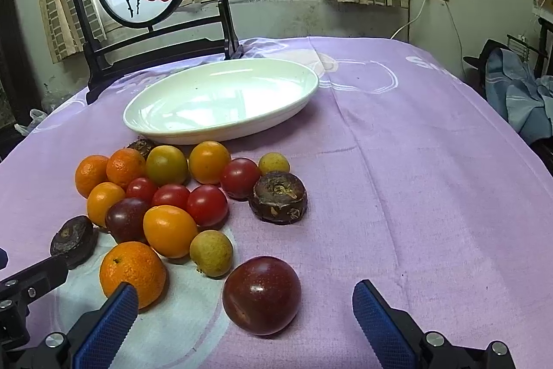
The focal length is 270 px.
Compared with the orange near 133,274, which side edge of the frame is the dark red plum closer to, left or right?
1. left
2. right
2. right
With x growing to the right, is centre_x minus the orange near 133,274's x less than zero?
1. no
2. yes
1. no
